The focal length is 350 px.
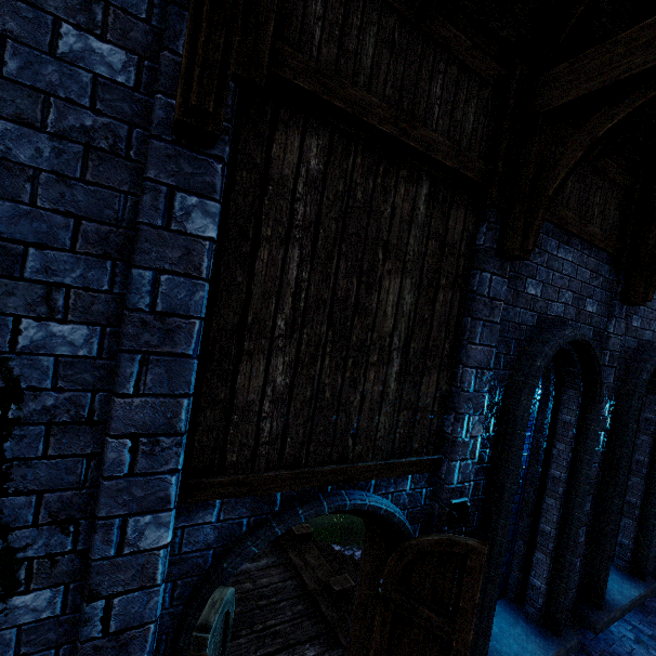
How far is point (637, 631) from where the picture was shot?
5830mm

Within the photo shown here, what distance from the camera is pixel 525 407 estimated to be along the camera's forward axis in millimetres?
3732

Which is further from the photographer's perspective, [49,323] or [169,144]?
[169,144]

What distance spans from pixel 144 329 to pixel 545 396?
5310 millimetres

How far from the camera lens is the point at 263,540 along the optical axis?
2566mm

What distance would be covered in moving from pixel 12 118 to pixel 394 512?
3.80m

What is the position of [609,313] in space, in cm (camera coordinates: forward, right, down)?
(501, 410, -21)

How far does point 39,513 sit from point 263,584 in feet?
16.0

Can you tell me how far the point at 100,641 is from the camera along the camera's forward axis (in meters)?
2.05

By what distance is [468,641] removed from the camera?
299 cm

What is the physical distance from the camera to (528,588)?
16.2 feet

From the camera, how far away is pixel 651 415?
6.29 metres

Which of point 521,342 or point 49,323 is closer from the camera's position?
point 49,323

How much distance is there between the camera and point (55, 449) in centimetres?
191

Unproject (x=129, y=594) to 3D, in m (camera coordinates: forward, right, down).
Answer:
(2.11, -1.20, 1.62)

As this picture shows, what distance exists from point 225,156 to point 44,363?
5.07 feet

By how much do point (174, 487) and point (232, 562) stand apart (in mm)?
788

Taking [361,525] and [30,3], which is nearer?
[30,3]

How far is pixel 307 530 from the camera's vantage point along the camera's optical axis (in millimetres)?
6676

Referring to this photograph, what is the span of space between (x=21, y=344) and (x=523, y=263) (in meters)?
4.38

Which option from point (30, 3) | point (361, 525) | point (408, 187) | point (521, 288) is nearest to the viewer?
point (30, 3)

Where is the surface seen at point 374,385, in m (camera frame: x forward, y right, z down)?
(3.07, 0.41, 0.51)

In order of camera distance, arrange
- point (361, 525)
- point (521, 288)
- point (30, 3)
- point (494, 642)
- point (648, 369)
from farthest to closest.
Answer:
point (361, 525) > point (648, 369) > point (494, 642) > point (521, 288) > point (30, 3)
